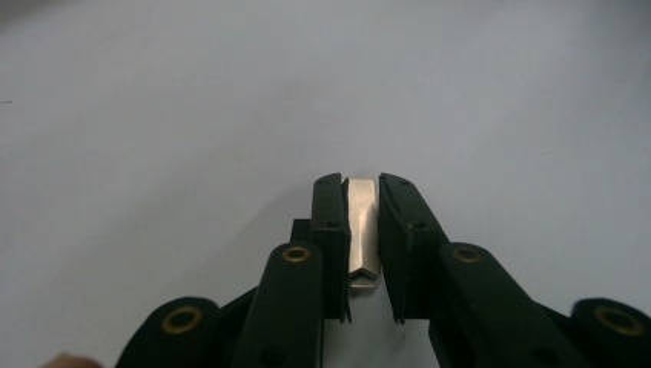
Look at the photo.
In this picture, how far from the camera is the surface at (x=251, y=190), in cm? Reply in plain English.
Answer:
The surface at (x=251, y=190) has a depth from the camera of 11.8 cm.
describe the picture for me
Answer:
A black two-jaw gripper with brass-coloured rings at its joints holds a small shiny metal piece over a plain pale grey surface, with a bit of what looks like a fingertip at the bottom left.
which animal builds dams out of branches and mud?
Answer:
the beaver
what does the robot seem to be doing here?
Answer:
gripping a small metal part
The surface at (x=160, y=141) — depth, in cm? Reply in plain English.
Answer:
Relative to the camera, the surface at (x=160, y=141) sits at a depth of 12.6 cm.
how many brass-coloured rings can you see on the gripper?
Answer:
four
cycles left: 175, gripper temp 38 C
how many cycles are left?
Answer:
175 cycles
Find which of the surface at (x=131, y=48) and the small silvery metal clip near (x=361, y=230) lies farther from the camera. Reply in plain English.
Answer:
Of the surface at (x=131, y=48) and the small silvery metal clip near (x=361, y=230), the one sitting further away is the surface at (x=131, y=48).
